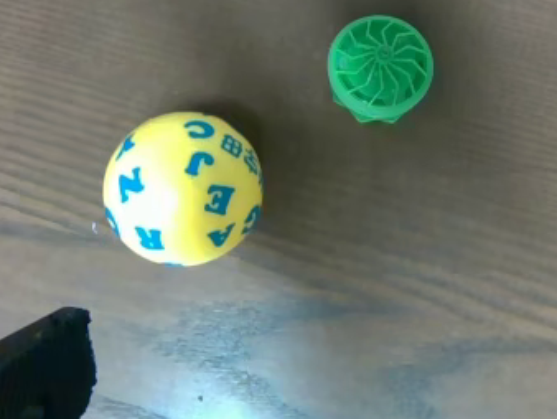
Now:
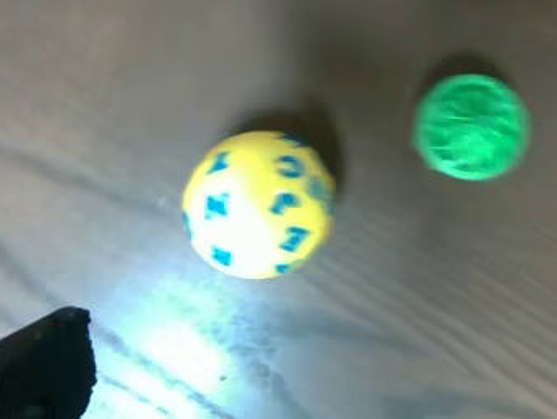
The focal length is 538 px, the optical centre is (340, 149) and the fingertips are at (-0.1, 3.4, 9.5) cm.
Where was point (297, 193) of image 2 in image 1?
[212, 151]
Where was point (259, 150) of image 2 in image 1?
[164, 122]
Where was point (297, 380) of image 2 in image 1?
[282, 379]
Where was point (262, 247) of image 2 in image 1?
[188, 215]
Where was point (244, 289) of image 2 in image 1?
[200, 294]
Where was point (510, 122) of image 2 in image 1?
[417, 47]
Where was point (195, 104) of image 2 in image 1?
[108, 120]
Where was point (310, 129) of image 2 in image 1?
[225, 112]
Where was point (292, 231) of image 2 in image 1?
[215, 190]
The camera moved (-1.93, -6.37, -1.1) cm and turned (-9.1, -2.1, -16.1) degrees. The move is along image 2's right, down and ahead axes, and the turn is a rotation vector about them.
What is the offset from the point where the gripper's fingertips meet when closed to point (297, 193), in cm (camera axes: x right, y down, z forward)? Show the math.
Same point in image 1: (212, 151)
Lens distortion: small
Without the rotation = (212, 151) rotated by (9.1, 2.1, 16.1) degrees = (247, 33)
Parallax in y = 33 - 193 = -160 px
Pixels from centre = 33 - 149 = -116 px
Depth = (focal length · move down - pixels from centre · move ahead) / parallax = (538 · (-6.37) - (-116) · (-1.1)) / (-160) = (-3427.06 - 127.6) / (-160) = -3554.66 / (-160) = 22.2 cm
Right of the camera = (x - centre x) · depth / focal length = (297 - 340) · 22.2 / 538 = -1.8 cm
Down from the camera = (y - centre y) · depth / focal length = (193 - 149) · 22.2 / 538 = 1.8 cm
Offset = (right, down, depth) - fingertips = (-1.8, 1.8, 22.2) - (-0.1, 3.4, 9.5) = (-1.7, -1.6, 12.7) cm
Between the fingers? no
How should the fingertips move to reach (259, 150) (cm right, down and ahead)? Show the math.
Same point in image 1: (164, 122)
Lens distortion: small
Without the rotation = (164, 122) rotated by (9.1, 2.1, 16.1) degrees = (207, -10)
Parallax in y = -10 - 150 = -160 px
Pixels from centre = -10 - 149 = -159 px
Depth = (focal length · move down - pixels from centre · move ahead) / parallax = (538 · (-6.37) - (-159) · (-1.1)) / (-160) = (-3427.06 - 174.9) / (-160) = -3601.96 / (-160) = 22.5 cm
Right of the camera = (x - centre x) · depth / focal length = (259 - 340) · 22.5 / 538 = -3.4 cm
Down from the camera = (y - centre y) · depth / focal length = (150 - 149) · 22.5 / 538 = 0.0 cm
Offset = (right, down, depth) - fingertips = (-3.4, 0.0, 22.5) - (-0.1, 3.4, 9.5) = (-3.3, -3.4, 13.0) cm
Between the fingers? no
